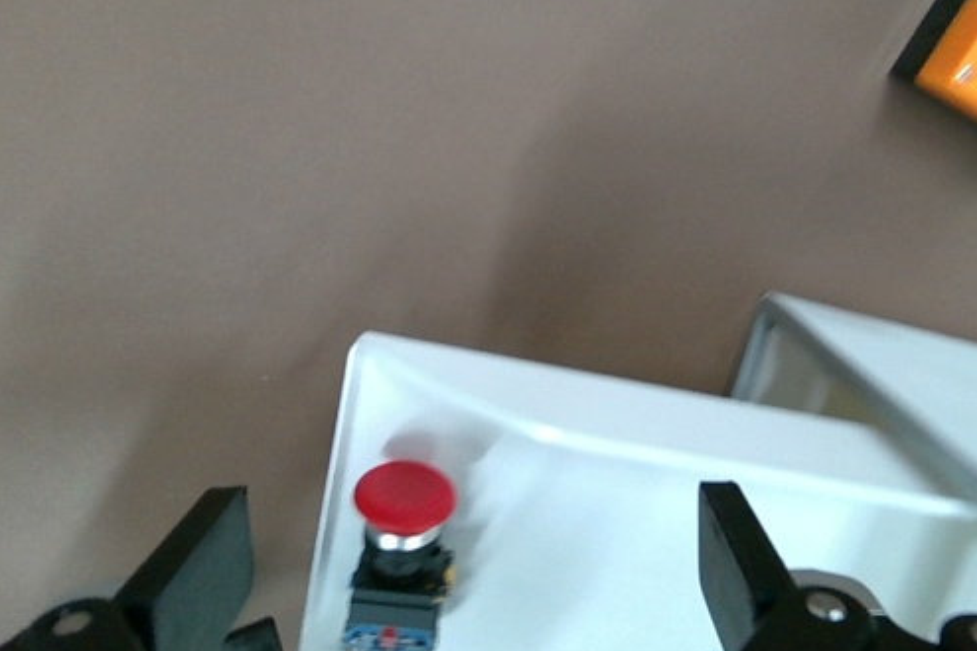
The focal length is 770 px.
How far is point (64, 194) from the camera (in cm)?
42.5
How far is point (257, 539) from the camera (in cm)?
47.8
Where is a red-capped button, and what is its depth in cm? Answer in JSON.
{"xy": [403, 498], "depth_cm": 28.3}
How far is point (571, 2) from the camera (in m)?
0.407
